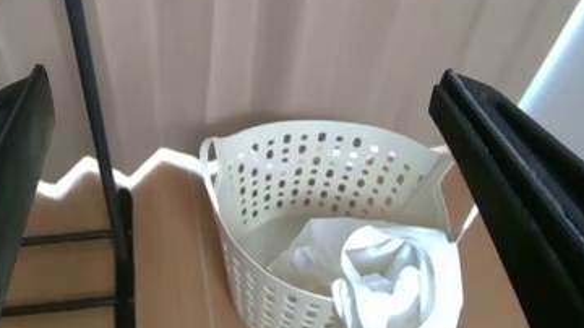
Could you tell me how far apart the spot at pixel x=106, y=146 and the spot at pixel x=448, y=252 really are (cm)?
~55.9 centimetres.
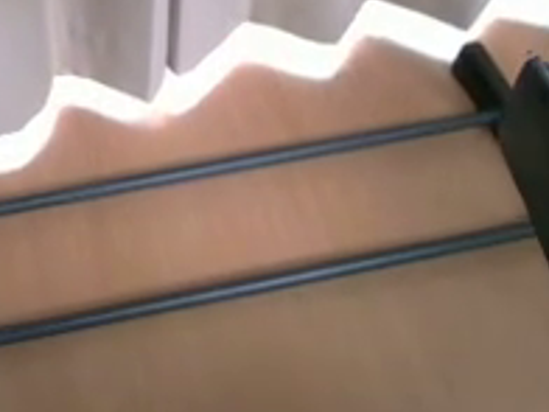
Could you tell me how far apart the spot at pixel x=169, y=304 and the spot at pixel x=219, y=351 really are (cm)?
~7.3 centimetres.
